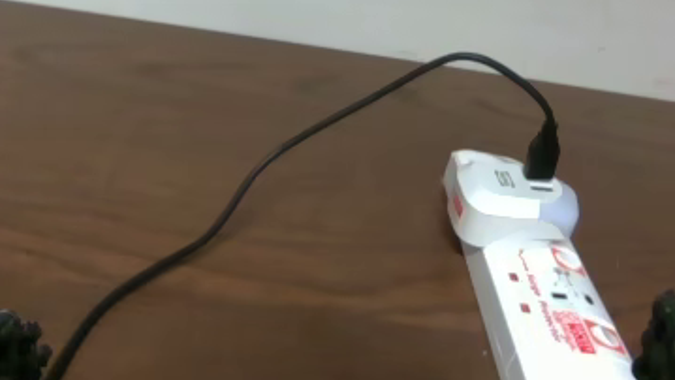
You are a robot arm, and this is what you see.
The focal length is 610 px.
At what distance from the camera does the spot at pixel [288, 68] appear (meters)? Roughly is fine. It's roughly 0.57 meters from the lens.
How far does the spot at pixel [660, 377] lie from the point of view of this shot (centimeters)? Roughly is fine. I'd estimate 9 centimeters.
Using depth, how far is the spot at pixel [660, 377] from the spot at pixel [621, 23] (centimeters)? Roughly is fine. 60 centimeters or so.
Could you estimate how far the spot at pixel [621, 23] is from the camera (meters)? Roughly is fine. 0.61 meters or so.
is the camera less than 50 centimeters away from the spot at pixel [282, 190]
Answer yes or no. Yes.
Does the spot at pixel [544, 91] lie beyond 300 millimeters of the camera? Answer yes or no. Yes.
